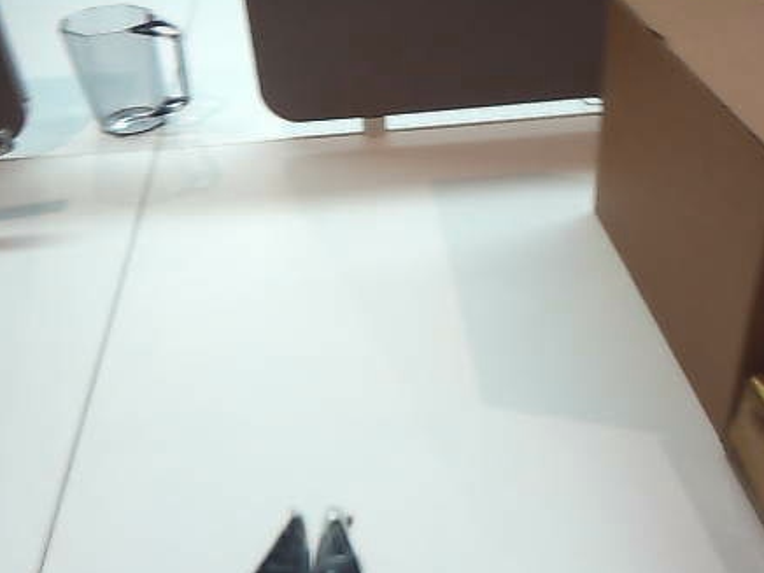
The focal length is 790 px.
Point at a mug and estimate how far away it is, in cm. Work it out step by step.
Location: (128, 70)
Edges: (110, 5), (156, 128)
Span in the image = √((156 − 110)² + (128 − 5)²) = 131 px
Real span ≈ 12.2 cm
Distance from the camera = focal length × real span / span in the image = 790 × 12.2 / 131 = 73.6 cm
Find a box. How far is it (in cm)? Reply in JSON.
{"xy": [756, 177], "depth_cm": 36.4}
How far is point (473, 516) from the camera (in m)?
0.41
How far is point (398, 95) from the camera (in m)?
0.72
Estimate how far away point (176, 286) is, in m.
0.58
